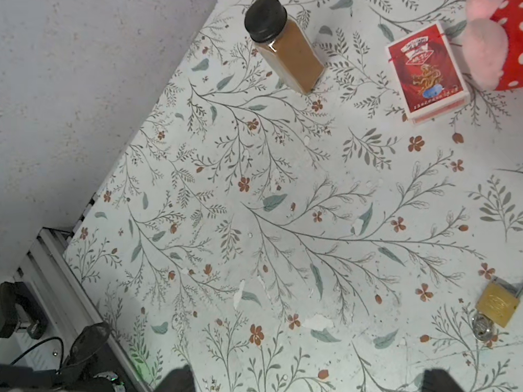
> Which horizontal direction in the frame leads the black lid to the brass padlock?
right
> Robot gripper fingers open to 4 inches: is the black lid too wide to fit between them? Reply YES or NO.
NO
> Using the brass padlock as the anchor, which vertical direction in the image is the black lid? Answer up or down.
up
